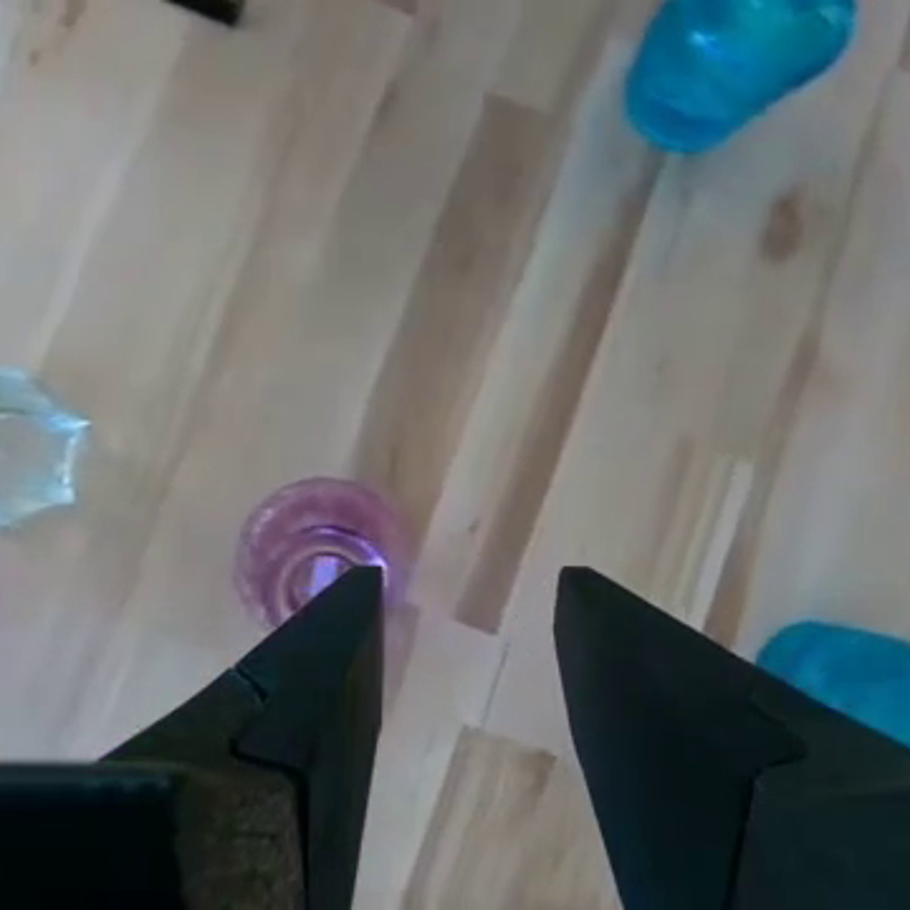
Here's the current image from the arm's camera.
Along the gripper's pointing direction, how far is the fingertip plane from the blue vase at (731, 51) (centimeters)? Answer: 24.1 cm
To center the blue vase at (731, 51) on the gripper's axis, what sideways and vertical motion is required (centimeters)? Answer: right 11.0 cm and up 9.6 cm
